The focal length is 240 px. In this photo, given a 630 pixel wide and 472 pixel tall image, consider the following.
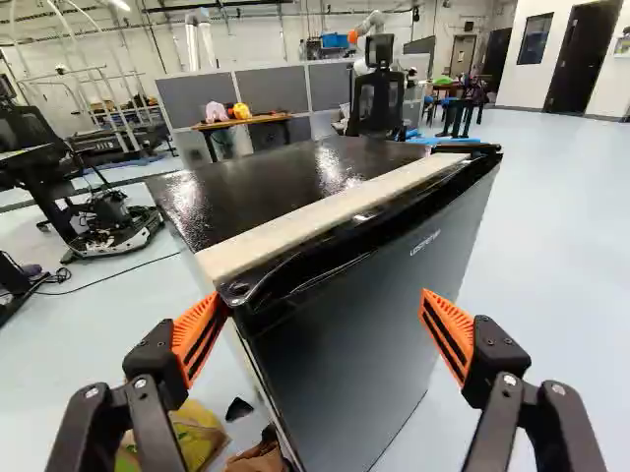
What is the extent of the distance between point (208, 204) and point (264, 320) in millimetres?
181

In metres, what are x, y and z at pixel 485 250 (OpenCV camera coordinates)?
(0.963, 0.027, 1.398)

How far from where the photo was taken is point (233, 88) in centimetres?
245.2

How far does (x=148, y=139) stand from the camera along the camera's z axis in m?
4.04

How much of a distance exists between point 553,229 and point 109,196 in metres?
3.09

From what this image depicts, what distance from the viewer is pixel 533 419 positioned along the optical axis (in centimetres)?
10.2

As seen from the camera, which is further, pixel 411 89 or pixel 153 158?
pixel 153 158

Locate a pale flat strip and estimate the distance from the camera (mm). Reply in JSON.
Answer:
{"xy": [326, 215], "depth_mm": 227}

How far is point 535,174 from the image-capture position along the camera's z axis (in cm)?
234.6

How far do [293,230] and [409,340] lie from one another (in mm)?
319

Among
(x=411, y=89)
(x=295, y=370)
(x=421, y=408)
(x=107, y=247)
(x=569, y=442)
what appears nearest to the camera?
(x=569, y=442)

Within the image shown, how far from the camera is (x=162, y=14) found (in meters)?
4.28

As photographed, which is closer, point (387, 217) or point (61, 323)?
point (387, 217)

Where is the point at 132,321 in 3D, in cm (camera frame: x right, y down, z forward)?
(-94.7, 37.2, 114.3)

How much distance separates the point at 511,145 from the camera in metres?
3.29

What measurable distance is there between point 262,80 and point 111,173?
292.6 cm

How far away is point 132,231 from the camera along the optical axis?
1721 millimetres

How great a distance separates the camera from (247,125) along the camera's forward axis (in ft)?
8.84
